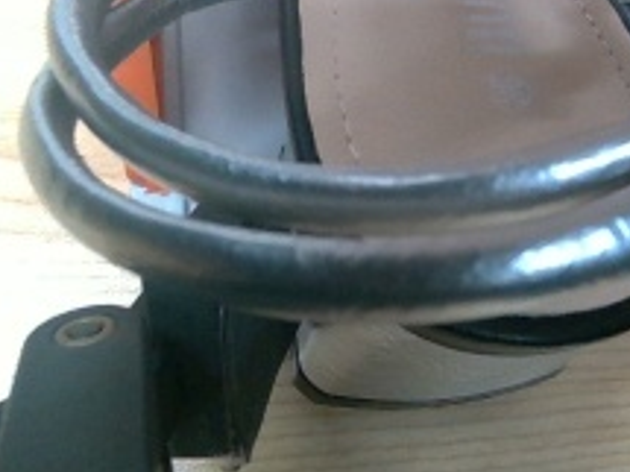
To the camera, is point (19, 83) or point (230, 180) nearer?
point (230, 180)

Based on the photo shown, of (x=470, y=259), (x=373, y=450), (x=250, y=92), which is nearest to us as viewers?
(x=470, y=259)

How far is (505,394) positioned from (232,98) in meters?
0.084

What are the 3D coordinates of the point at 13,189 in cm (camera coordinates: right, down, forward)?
(-5.8, -0.9, 13.4)

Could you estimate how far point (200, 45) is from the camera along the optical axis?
0.144 m

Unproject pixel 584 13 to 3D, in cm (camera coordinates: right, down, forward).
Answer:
(3.5, -2.9, 7.8)

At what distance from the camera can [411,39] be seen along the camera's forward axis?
2.97 inches

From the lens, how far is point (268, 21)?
0.487ft

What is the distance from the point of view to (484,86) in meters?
0.072

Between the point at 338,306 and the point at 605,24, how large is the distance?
0.056 metres

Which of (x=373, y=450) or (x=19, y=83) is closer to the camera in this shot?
(x=373, y=450)

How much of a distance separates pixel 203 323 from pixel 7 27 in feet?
0.345

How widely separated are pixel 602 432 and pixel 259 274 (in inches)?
4.04

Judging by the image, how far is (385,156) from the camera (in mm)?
68

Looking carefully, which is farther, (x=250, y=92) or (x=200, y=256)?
(x=250, y=92)

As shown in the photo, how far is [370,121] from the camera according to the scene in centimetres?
7.0

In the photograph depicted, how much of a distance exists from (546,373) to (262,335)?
2.54 inches

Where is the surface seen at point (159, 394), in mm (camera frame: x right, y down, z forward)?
(-16, 17, 73)

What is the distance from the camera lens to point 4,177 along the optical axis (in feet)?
0.443

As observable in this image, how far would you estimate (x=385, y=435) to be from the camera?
0.121 metres

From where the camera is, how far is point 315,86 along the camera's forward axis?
7.3cm

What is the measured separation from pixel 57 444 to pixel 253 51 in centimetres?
10.4

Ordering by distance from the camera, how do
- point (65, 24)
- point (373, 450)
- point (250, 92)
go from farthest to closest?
point (250, 92) → point (373, 450) → point (65, 24)
